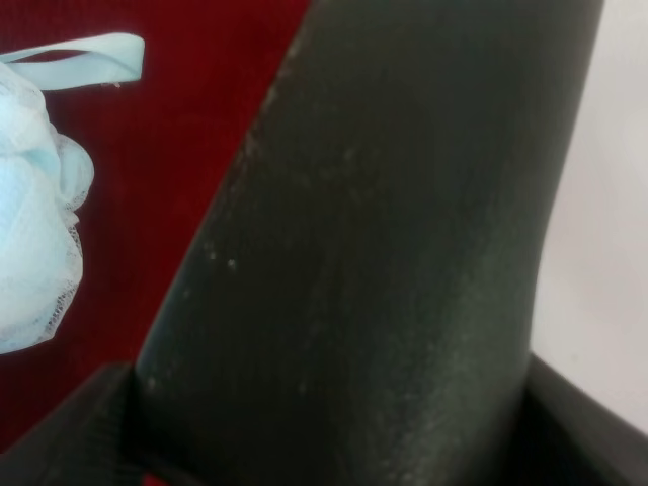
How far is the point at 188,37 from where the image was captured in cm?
34.2

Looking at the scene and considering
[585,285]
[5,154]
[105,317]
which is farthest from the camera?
[585,285]

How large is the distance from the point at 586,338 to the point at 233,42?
0.27m

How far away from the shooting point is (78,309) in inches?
11.63

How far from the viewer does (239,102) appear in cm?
34.4

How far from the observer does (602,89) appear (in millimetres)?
362

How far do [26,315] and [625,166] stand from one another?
12.54 inches

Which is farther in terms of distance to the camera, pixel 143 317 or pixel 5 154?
pixel 143 317

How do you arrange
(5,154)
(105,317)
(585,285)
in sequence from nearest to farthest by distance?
1. (5,154)
2. (105,317)
3. (585,285)

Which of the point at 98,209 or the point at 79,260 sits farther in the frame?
the point at 98,209

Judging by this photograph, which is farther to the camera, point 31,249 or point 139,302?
point 139,302

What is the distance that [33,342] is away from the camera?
0.23 meters

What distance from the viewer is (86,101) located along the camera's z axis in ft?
1.03

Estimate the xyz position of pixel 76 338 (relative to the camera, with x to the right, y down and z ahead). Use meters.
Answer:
(-0.118, 0.038, 0.291)

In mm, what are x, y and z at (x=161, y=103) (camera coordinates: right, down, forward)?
(-89, -81, 331)

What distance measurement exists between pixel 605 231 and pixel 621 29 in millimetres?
115

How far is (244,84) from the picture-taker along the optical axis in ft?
1.14

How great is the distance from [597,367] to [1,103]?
338mm

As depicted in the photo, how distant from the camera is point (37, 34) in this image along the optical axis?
1.000ft

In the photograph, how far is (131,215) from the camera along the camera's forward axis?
31.7 cm

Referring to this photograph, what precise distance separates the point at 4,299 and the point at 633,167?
327mm

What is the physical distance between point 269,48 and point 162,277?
0.14 metres

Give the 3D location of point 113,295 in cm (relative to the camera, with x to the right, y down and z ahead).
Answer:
(-10.5, 1.9, 30.5)
